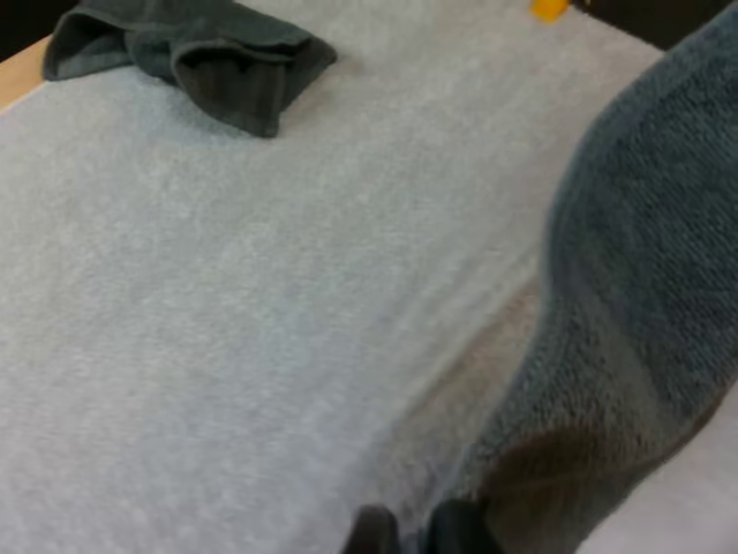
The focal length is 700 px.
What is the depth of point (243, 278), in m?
0.454
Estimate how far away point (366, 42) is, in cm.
58.3
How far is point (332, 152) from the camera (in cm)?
51.4
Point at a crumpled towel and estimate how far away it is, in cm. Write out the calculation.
Position in the image: (197, 52)
Endpoints: (60, 19), (308, 85)
Span in the image = √((308 − 60)² + (85 − 19)²) = 257 px
Real span ≈ 19.0 cm
Depth = focal length × real span / span in the image = 700 × 19.0 / 257 = 51.8 cm
